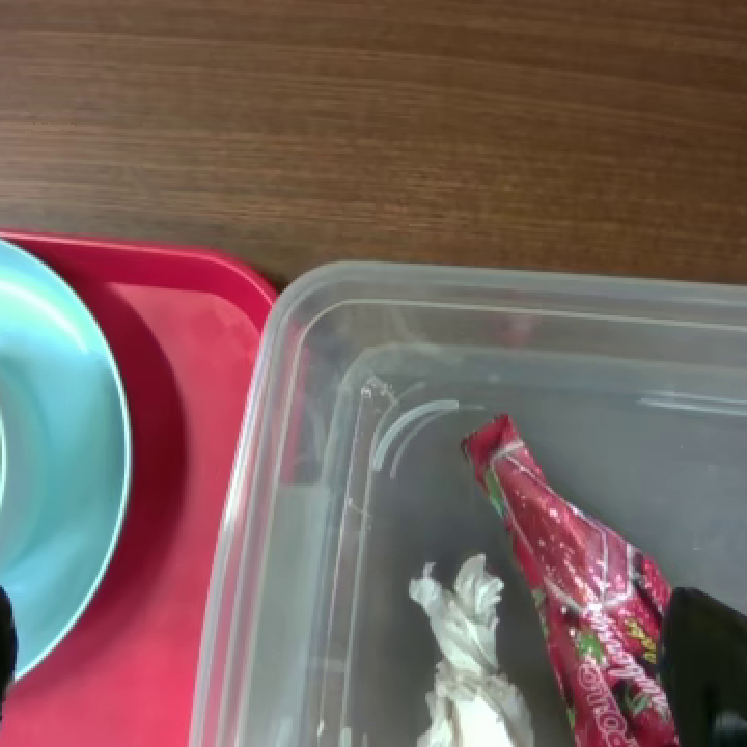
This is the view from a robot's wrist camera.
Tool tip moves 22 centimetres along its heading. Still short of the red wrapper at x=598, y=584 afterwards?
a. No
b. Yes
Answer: a
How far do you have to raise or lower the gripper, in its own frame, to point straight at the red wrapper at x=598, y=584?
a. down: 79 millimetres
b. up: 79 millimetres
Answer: a
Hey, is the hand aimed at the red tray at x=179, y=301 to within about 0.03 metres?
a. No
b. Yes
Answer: a
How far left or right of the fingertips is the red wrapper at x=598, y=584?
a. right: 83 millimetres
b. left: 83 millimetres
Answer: a
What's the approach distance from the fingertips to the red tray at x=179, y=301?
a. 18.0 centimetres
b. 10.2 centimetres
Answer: a
